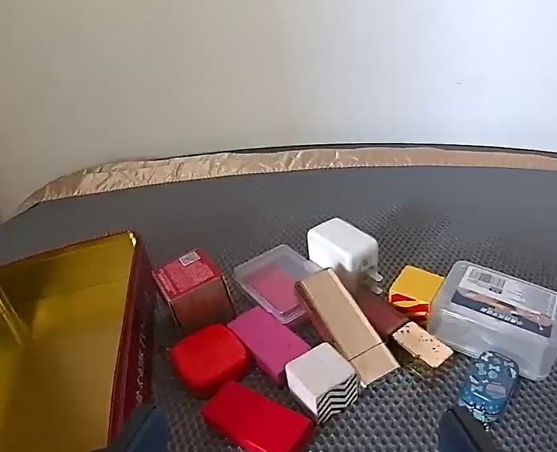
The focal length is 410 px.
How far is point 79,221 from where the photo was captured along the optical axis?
478 millimetres

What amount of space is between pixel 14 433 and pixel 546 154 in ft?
2.30

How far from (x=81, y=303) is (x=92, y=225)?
0.16 m

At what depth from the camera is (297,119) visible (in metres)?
0.57

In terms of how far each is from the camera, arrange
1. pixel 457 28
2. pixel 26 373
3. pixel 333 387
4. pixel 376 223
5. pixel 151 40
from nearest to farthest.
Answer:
pixel 333 387 < pixel 26 373 < pixel 376 223 < pixel 457 28 < pixel 151 40

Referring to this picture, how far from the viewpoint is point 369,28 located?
480 mm

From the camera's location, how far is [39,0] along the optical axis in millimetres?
490

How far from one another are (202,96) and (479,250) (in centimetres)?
43.1

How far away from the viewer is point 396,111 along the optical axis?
0.54m

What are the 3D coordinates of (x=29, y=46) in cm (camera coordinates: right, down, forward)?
(-41.4, -32.0, 53.7)

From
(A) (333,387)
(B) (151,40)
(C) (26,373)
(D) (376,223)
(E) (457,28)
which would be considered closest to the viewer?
(A) (333,387)

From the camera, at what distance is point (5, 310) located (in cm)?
31.9

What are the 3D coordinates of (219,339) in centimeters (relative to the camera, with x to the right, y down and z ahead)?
(-3.8, 7.2, 25.1)

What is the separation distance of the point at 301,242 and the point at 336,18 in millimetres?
316

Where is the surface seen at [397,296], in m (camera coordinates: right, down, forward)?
(0.077, 0.045, 0.251)

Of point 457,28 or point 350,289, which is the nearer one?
point 350,289

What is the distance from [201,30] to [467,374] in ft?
1.70

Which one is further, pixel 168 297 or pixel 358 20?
pixel 358 20

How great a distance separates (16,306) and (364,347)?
32.4 cm

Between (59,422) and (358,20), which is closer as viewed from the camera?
(59,422)

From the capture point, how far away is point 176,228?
1.372 ft

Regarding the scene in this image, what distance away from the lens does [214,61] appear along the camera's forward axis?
0.54 m

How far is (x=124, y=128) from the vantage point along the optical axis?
1.999 ft
